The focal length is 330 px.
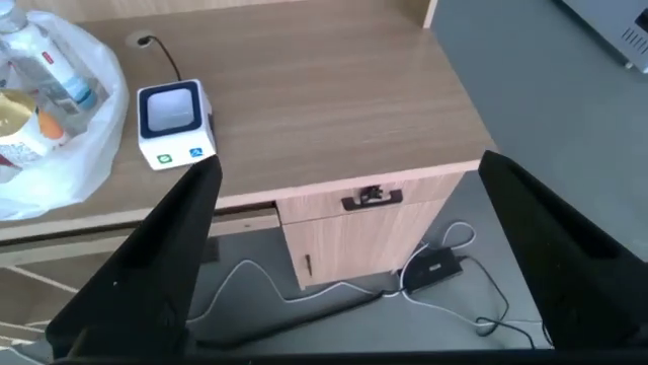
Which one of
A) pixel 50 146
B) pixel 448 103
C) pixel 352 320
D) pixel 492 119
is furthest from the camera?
pixel 492 119

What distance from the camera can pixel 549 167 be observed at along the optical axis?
141.9 centimetres

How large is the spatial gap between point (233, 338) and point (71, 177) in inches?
30.83

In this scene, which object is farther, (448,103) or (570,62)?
(570,62)

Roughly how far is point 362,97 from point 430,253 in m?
0.786

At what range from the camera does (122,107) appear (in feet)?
1.603

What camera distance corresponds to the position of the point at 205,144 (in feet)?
1.553

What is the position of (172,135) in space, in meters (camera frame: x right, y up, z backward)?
(-0.207, 0.062, -0.455)

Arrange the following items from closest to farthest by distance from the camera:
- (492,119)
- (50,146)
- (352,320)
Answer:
(50,146) → (352,320) → (492,119)

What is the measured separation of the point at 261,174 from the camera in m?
0.493

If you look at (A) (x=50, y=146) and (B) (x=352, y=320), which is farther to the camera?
(B) (x=352, y=320)

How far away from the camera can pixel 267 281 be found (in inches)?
43.73

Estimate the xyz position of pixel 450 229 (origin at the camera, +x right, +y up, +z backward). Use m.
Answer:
(0.481, -0.187, -1.250)

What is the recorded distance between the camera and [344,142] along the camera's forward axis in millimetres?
527

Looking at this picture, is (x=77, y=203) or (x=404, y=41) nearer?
(x=77, y=203)

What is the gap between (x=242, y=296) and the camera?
1085 mm

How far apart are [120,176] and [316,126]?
0.306m

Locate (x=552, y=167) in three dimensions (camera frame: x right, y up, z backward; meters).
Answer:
(0.991, 0.054, -1.419)

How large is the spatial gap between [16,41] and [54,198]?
19.8 cm

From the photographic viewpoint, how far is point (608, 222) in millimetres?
1298

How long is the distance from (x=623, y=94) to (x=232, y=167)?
6.569ft

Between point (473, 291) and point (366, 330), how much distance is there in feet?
1.327

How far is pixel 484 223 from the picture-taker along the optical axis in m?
1.264
